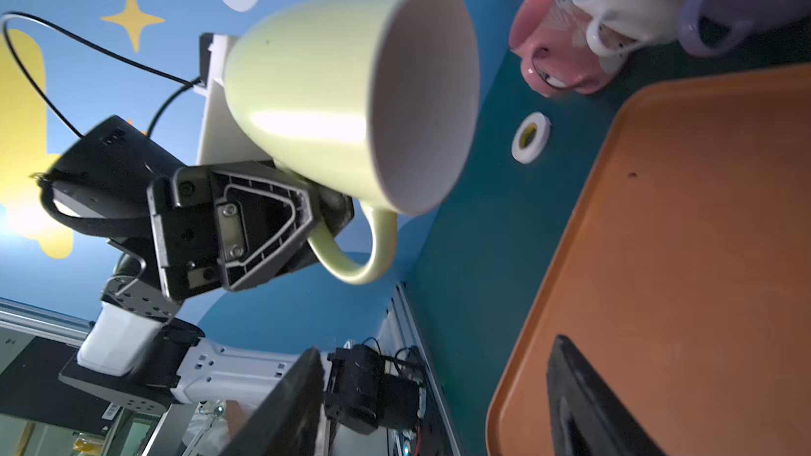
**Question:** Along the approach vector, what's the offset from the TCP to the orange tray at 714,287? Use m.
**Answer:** 0.101 m

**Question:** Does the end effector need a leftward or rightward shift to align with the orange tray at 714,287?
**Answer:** right

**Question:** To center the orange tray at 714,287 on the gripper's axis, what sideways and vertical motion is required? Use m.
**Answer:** right 0.193 m and down 0.067 m

